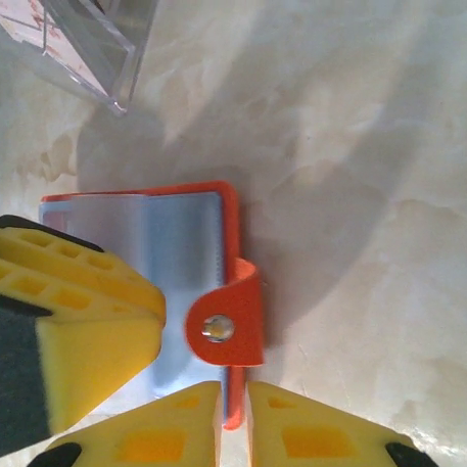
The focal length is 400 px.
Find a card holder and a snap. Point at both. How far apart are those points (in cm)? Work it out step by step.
Card holder: pixel (166, 257), depth ≈ 17.4 cm
Snap: pixel (218, 326), depth ≈ 13.7 cm
Gap in the image plane ≈ 3.3 cm
Depth gap = 17.4 - 13.7 = 3.7 cm
Straight-line distance = √(gap in the image plane² + depth gap²) = √(3.3² + 3.7²) = 5.0 cm
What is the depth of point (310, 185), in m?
0.146
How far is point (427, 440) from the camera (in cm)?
12.5
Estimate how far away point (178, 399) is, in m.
0.081
